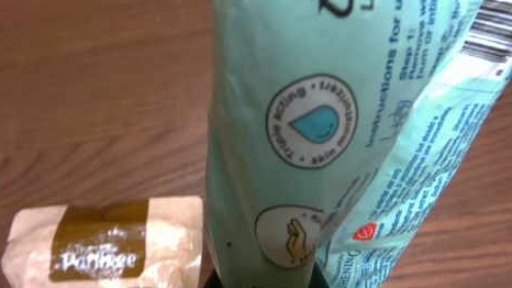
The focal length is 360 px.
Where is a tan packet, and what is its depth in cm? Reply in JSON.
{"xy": [101, 264], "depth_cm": 26.9}
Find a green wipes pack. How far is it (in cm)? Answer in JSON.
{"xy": [375, 40], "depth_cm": 4.9}
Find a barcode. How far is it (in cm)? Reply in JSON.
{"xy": [509, 9], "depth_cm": 9.2}
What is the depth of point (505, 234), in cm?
29.7
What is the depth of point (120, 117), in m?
0.316
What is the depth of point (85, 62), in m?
0.327
